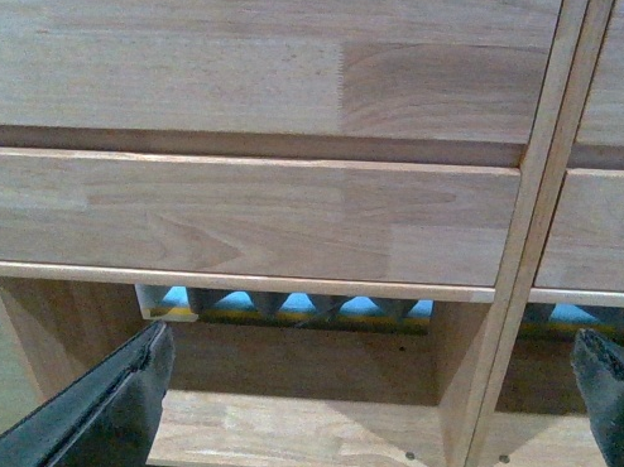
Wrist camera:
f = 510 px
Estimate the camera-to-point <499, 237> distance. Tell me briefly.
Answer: The distance between the lens and point <499, 237> is 0.466 metres.
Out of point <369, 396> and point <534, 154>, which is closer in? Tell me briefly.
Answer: Between point <369, 396> and point <534, 154>, the one that comes first in depth is point <534, 154>.
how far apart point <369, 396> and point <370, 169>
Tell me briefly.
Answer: The distance from point <369, 396> to point <370, 169> is 0.488 metres.
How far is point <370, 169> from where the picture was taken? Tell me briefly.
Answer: Measured from the camera, point <370, 169> is 0.440 metres away.
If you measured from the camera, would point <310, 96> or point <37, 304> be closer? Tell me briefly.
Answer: Looking at point <310, 96> and point <37, 304>, what sits nearer the lens is point <310, 96>.
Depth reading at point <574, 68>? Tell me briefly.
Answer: The distance between the lens and point <574, 68> is 0.380 metres.
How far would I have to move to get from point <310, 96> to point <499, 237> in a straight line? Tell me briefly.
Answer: The actual distance between point <310, 96> and point <499, 237> is close to 0.218 metres.
